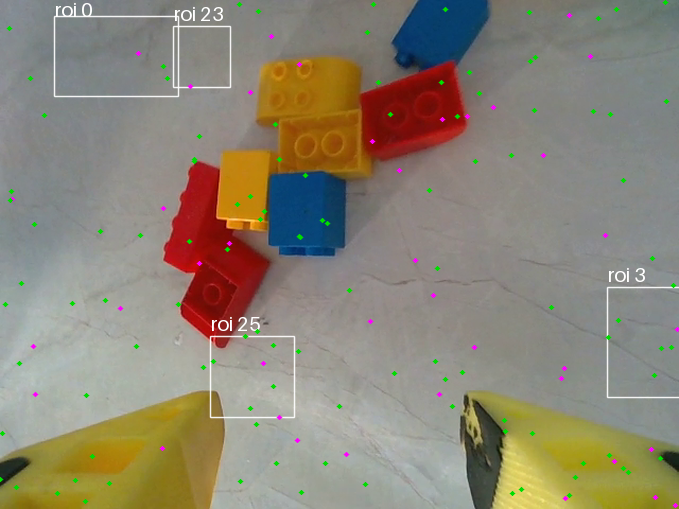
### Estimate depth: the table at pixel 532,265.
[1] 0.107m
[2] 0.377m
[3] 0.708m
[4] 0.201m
[4]

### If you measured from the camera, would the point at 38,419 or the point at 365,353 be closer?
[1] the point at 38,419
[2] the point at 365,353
[2]

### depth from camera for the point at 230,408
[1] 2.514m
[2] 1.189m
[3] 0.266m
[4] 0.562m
[3]

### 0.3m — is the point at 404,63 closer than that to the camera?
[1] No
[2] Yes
[2]

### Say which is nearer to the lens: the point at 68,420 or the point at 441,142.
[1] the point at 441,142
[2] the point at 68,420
[1]

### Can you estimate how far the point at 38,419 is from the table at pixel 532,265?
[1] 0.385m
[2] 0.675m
[1]

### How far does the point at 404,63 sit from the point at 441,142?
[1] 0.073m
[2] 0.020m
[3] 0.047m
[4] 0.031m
[3]

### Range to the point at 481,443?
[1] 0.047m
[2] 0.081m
[2]

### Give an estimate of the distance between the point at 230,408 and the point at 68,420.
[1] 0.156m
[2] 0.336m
[1]

